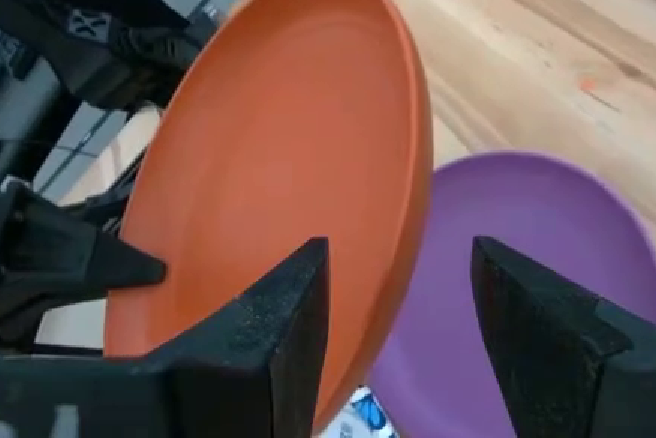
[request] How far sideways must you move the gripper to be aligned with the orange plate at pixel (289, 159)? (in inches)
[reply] left 1.6in
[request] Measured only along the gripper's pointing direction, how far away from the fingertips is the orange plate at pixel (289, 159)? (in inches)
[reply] 3.9in
